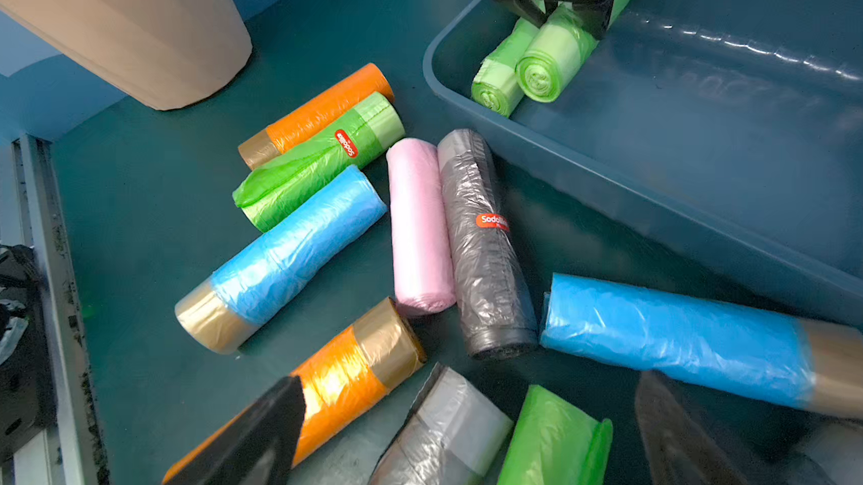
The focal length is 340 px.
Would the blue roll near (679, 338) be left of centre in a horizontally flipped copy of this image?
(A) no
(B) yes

B

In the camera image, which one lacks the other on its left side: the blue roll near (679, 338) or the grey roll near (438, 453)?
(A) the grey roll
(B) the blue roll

A

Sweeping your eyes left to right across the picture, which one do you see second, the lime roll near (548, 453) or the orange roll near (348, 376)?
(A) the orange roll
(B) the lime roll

B

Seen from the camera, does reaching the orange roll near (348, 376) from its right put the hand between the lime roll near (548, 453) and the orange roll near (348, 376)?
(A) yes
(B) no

A

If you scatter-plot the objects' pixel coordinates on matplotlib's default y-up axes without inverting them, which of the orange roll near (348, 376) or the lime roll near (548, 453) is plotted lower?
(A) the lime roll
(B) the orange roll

B

